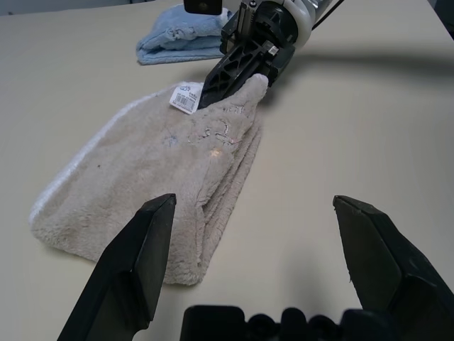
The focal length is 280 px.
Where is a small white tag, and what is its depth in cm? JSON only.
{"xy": [185, 99], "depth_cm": 25.9}
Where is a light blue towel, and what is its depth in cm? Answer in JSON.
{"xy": [181, 35], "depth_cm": 39.5}
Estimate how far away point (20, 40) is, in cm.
64.8
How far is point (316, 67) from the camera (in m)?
0.346
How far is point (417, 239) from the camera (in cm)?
17.6
